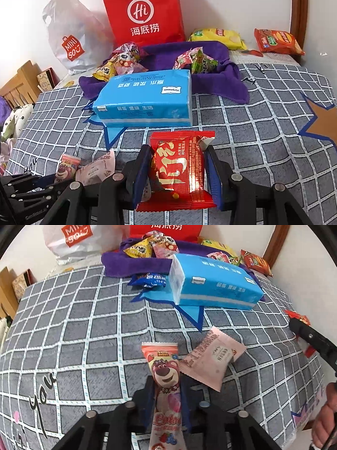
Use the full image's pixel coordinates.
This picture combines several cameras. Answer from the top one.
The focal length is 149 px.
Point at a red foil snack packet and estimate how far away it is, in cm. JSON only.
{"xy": [177, 164], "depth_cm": 9.5}
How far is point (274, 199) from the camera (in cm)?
5.4
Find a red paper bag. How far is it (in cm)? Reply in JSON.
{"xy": [143, 9], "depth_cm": 35.5}
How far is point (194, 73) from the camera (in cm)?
28.4
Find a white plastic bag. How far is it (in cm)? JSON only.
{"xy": [73, 38], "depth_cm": 36.7}
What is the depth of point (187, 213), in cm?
13.5
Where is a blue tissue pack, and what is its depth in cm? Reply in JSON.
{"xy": [145, 94], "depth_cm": 20.7}
